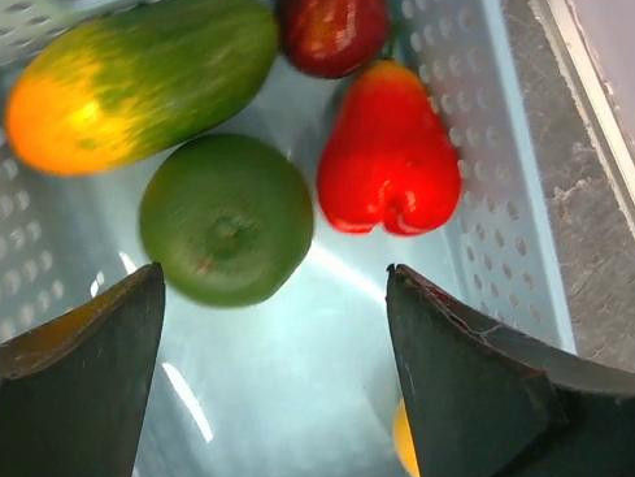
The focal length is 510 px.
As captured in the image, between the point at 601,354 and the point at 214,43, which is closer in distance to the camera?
the point at 214,43

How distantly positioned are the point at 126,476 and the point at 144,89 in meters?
0.13

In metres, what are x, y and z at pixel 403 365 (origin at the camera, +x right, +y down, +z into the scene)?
(0.022, 0.032, 0.132)

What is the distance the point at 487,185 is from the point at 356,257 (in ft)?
0.27

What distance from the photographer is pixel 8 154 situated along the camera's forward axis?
0.702 ft

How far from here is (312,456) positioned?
0.953 ft

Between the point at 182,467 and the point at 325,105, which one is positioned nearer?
the point at 325,105

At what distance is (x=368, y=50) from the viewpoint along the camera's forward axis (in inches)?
8.54

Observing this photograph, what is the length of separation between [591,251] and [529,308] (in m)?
0.10

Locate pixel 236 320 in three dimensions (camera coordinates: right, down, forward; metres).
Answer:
(-0.043, 0.043, 0.268)

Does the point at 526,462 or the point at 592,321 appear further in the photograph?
the point at 592,321

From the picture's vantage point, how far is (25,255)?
0.679 feet

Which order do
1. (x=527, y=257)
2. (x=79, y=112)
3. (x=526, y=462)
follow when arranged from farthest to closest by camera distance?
(x=527, y=257) → (x=79, y=112) → (x=526, y=462)

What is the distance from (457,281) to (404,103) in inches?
4.19

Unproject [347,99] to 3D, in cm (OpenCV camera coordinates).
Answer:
(1.3, -6.3, 23.0)

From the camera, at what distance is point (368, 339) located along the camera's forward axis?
11.05 inches

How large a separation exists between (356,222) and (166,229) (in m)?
0.08

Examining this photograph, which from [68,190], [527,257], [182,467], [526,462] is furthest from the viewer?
[182,467]

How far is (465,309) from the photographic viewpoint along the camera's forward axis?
10.9 centimetres

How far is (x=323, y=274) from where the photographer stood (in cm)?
26.8

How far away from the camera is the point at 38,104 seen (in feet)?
0.59

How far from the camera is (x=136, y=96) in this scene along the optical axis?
17.8 cm

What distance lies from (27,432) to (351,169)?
16.0 centimetres
